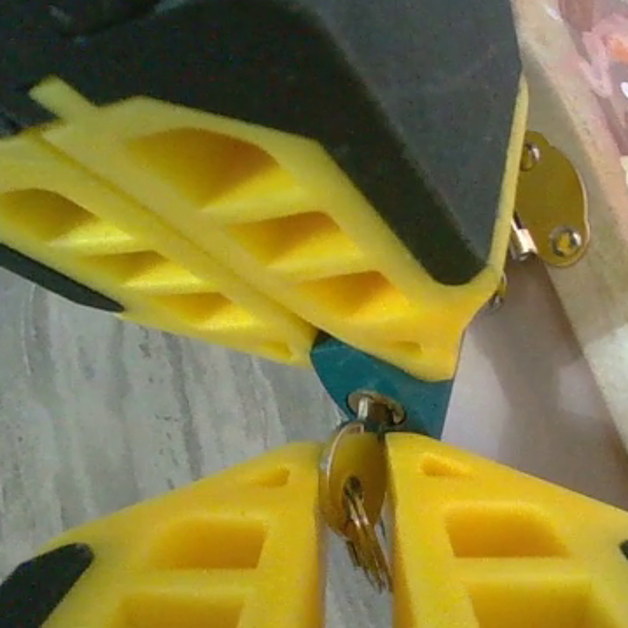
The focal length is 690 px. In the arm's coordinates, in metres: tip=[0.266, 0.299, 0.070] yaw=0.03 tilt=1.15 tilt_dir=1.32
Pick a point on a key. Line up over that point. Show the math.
Key: pixel (355, 513)
Spot straight below the gripper: (356, 471)
Offset right in the image: about -0.004 m
Offset up in the image: about -0.007 m
Image right, in the arm's axes = (cos(yaw), sin(yaw)) = (cos(0.03), sin(0.03)) = (1.000, 0.030)
Image up, in the arm's axes = (-sin(yaw), cos(yaw)) = (-0.030, 1.000)
Move = offset right * image right + offset up * image up = -0.004 * (1.000, 0.030) + (-0.007) * (-0.030, 1.000) = (-0.004, -0.007) m
New position = tip + move = (0.266, 0.299) + (-0.004, -0.007) = (0.262, 0.292) m
Distance to move = sqrt((-0.004)^2 + (-0.007)^2) = 0.008 m
Lined up before moving (within 0.02 m)? 0.008 < 0.02, so yes
